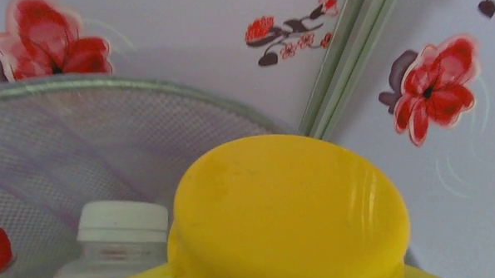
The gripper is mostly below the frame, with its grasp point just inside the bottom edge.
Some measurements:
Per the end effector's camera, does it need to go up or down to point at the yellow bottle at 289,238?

Up.

